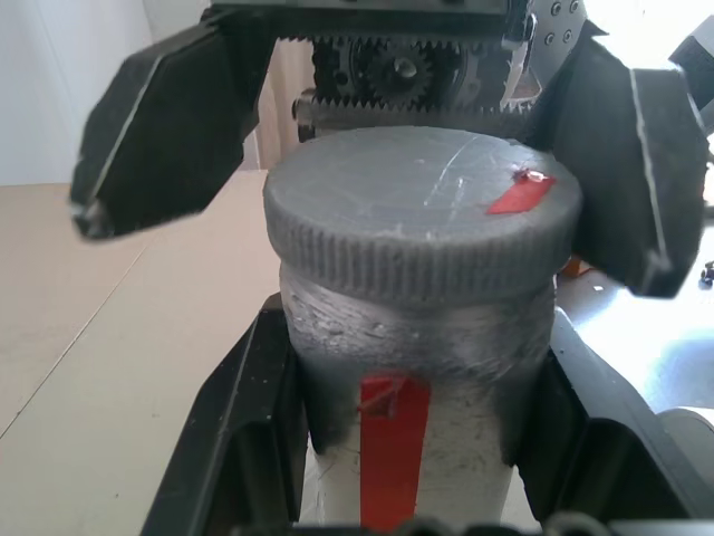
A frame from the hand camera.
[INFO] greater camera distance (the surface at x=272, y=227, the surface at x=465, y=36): the surface at x=465, y=36
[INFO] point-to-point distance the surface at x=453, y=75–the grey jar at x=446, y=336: 2.4 inches
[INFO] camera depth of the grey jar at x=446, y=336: 2.2 inches
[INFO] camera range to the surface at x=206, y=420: 2.4 inches
